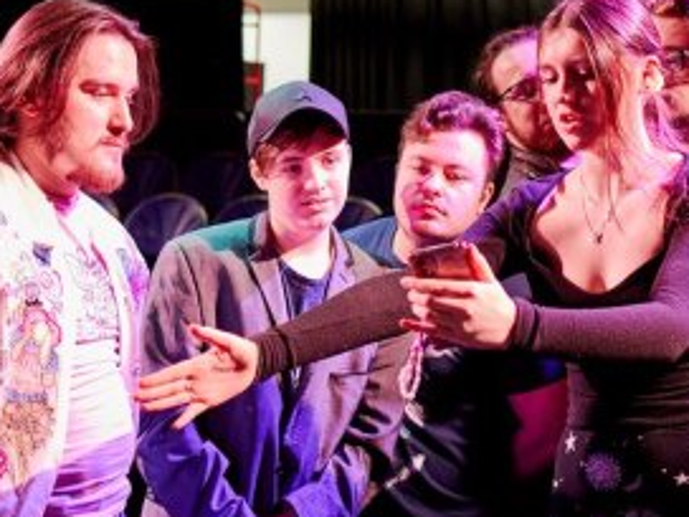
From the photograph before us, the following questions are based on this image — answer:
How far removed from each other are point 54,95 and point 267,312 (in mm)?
670

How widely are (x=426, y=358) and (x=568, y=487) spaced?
2.39 feet

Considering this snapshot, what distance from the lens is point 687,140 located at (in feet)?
8.95

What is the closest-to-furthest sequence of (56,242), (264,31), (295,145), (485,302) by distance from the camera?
(485,302)
(56,242)
(295,145)
(264,31)

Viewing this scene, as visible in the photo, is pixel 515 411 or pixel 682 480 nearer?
pixel 682 480

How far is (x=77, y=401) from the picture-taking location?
2.23 m

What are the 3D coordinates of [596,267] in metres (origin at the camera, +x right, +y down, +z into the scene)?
(0.35, 0.01, 2.11)

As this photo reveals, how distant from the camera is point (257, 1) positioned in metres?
18.9

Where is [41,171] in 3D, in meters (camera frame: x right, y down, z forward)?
(-0.43, -0.13, 2.25)

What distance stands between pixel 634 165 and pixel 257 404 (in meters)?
0.93

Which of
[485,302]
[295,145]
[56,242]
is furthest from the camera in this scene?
[295,145]

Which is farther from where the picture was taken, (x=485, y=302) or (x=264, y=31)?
(x=264, y=31)

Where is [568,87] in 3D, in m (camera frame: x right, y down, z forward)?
(0.31, -0.24, 2.09)

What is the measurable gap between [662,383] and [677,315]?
13cm

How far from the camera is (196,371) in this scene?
83.3 inches

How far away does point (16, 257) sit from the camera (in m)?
2.15

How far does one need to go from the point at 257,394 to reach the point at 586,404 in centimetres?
79

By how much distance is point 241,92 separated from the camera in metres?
13.3

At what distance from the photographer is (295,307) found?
2.76m

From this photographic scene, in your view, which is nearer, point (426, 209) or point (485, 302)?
point (485, 302)

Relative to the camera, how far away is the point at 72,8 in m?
2.25

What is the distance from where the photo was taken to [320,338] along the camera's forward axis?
214 cm

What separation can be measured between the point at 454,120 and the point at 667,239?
2.65ft
